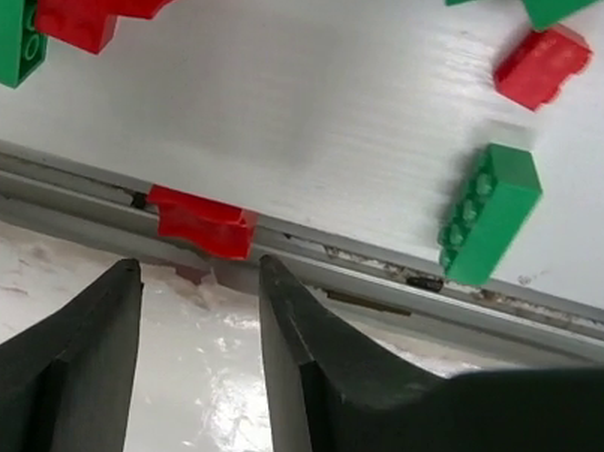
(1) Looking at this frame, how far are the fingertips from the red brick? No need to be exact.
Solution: About 29 millimetres.
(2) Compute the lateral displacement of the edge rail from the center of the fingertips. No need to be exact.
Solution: Left 56 millimetres.
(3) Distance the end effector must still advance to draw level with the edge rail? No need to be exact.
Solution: About 51 millimetres.
